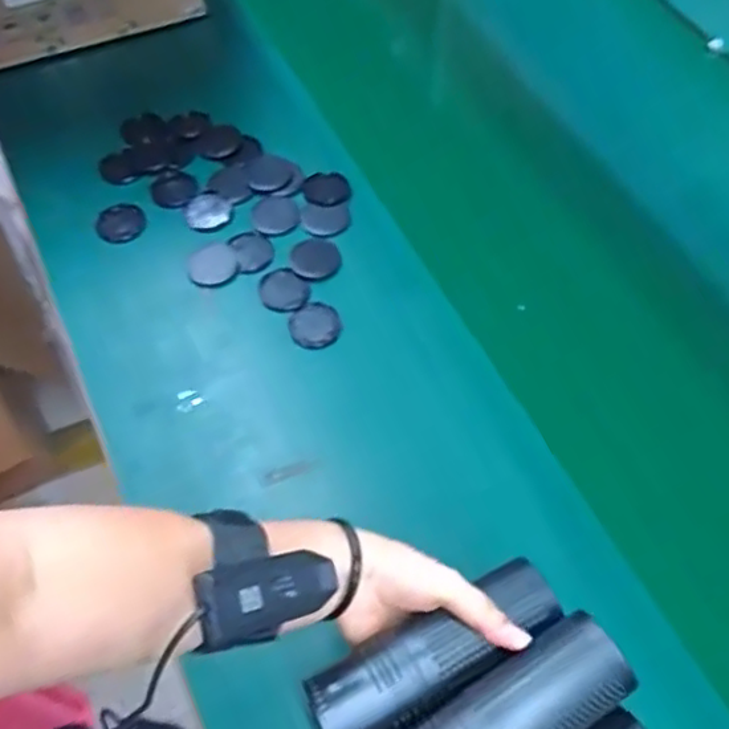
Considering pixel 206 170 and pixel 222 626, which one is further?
pixel 206 170

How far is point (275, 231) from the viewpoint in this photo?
79.4cm

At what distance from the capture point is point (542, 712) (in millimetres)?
432

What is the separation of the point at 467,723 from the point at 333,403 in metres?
0.31

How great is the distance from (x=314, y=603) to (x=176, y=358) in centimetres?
37.4

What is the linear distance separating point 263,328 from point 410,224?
60.79 inches

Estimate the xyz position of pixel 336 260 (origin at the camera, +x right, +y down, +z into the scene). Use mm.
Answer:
(-29, -105, 770)

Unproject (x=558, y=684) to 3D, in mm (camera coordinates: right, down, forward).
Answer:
(111, 183, 437)

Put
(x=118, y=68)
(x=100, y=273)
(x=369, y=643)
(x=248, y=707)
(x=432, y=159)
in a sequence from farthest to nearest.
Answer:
(x=432, y=159)
(x=118, y=68)
(x=100, y=273)
(x=248, y=707)
(x=369, y=643)

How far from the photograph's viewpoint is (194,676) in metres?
0.55

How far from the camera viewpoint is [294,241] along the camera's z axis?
2.578 feet

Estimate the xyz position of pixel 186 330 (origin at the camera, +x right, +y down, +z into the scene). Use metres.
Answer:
(-0.170, -0.032, 0.727)

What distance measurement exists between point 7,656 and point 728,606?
883 millimetres

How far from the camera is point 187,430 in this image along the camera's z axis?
0.68 metres

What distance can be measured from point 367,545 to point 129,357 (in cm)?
34.1

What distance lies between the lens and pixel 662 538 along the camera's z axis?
103.9cm

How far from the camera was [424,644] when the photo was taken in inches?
18.45

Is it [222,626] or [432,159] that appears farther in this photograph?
[432,159]

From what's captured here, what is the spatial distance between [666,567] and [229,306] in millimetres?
679

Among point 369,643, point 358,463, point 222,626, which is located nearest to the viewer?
point 222,626

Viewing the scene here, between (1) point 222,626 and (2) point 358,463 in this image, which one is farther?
(2) point 358,463

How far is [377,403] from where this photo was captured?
0.67 meters

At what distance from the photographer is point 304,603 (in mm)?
388
